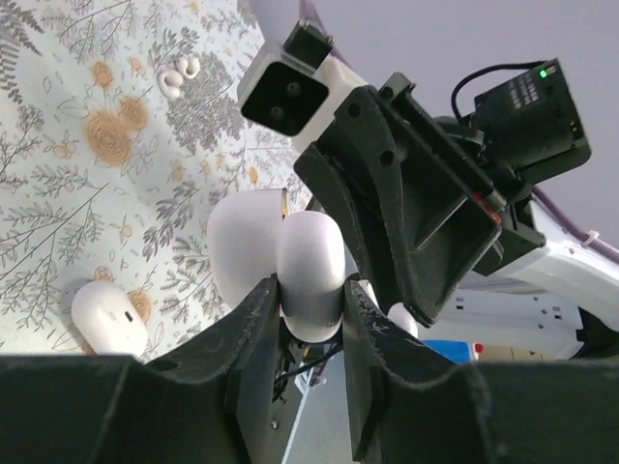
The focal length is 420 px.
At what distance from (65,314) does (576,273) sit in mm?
402

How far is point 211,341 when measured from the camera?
0.291 feet

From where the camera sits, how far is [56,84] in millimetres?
310

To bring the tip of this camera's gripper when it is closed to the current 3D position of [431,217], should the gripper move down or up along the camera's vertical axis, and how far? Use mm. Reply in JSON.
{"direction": "up", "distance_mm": 27}

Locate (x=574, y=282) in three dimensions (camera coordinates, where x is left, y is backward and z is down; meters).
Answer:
(-0.233, -0.359, 0.045)

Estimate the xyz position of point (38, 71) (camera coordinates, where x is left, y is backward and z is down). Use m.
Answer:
(0.194, -0.299, -0.115)

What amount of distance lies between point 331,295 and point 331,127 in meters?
0.127

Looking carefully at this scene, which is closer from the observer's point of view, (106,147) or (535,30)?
(106,147)

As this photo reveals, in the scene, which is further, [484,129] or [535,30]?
[535,30]

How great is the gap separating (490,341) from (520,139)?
0.876ft

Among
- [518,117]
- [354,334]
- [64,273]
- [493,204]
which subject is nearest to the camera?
[354,334]

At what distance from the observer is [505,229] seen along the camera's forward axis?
302 mm

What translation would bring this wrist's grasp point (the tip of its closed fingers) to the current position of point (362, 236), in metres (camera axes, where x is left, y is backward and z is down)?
(-0.025, -0.045, -0.018)

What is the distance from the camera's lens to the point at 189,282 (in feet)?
1.305

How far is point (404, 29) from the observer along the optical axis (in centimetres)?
60.5

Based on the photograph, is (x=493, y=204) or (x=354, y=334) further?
(x=493, y=204)

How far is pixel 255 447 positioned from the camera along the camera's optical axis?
0.287ft

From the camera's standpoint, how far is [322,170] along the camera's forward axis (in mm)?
226

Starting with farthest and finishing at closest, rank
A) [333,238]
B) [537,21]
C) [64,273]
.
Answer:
[537,21] → [64,273] → [333,238]

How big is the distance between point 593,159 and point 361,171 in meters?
0.592

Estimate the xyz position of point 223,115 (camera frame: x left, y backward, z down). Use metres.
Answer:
(0.102, -0.500, -0.139)

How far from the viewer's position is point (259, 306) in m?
0.113

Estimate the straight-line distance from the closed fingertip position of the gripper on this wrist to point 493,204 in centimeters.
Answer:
11.8

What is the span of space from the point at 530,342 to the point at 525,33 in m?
0.418

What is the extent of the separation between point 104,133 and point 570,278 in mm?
412

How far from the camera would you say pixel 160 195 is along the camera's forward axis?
1.263 feet

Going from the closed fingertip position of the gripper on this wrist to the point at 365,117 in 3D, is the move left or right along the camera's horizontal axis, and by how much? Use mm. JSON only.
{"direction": "right", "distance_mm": 28}
